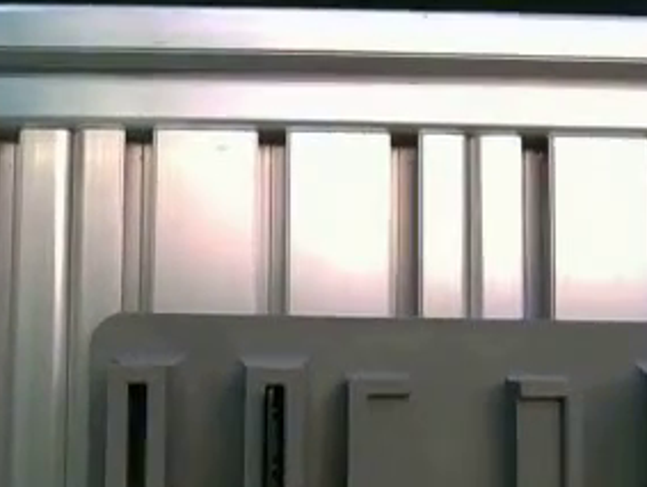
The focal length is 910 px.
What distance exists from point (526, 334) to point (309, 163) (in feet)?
0.265

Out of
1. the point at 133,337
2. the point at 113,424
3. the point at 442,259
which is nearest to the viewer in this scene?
the point at 113,424

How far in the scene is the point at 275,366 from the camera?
0.784ft

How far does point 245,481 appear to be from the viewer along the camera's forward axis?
23.7cm

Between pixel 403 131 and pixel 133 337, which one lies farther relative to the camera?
pixel 403 131

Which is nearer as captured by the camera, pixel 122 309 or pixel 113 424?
pixel 113 424

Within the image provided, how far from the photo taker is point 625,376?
26.8cm

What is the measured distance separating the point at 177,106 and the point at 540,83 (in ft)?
0.363

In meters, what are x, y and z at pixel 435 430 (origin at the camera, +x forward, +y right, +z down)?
(0.258, 0.032, 0.054)

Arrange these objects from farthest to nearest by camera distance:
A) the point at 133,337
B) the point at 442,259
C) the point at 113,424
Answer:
the point at 442,259 → the point at 133,337 → the point at 113,424

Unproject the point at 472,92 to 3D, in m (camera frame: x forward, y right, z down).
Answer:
(0.282, 0.045, -0.045)

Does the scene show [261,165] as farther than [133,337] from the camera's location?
Yes

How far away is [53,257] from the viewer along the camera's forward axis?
0.262 metres

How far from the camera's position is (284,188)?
273 mm

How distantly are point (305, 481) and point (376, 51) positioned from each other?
129 millimetres

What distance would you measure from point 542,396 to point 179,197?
0.389ft

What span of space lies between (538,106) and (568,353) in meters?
0.075

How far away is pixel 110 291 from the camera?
0.262 m

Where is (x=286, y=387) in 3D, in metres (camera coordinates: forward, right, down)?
(0.237, -0.010, 0.038)

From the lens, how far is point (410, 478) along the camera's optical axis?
25.1 centimetres

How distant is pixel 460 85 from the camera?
0.925ft

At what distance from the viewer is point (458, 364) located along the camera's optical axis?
261 millimetres

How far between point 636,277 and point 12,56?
19.9 cm
